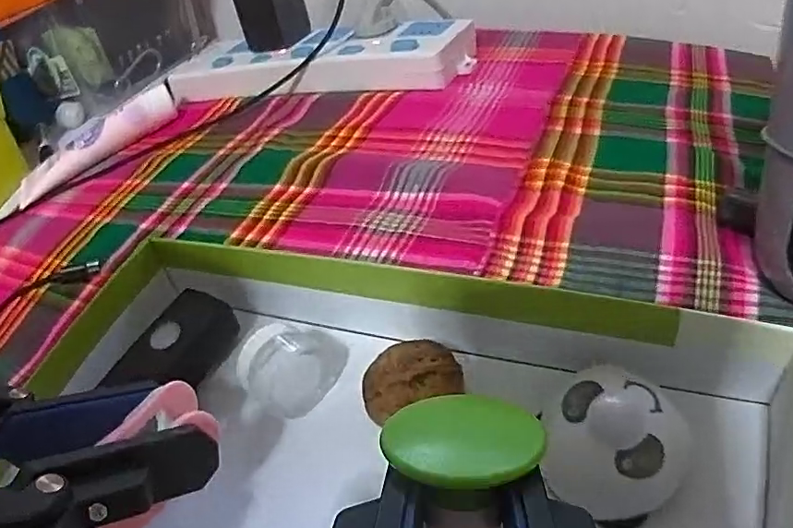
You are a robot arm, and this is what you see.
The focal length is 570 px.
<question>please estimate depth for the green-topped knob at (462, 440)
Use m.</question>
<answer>0.108 metres</answer>
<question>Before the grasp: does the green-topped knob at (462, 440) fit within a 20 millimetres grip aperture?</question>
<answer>nope</answer>
